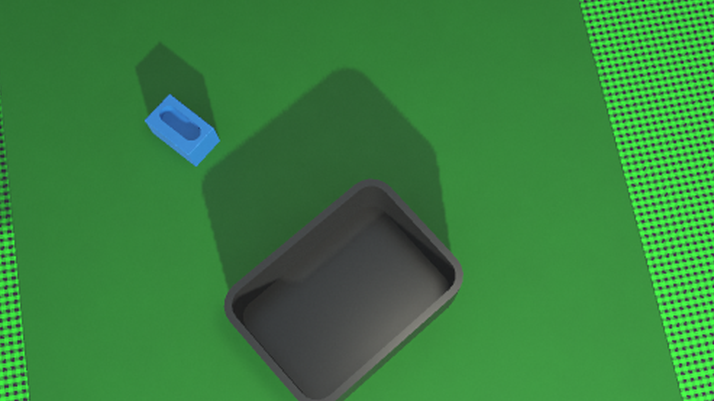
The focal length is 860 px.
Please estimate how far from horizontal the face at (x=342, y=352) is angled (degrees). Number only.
0
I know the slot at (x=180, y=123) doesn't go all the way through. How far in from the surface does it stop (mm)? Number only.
13
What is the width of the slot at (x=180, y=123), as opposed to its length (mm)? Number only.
20
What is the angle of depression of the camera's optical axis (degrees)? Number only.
73
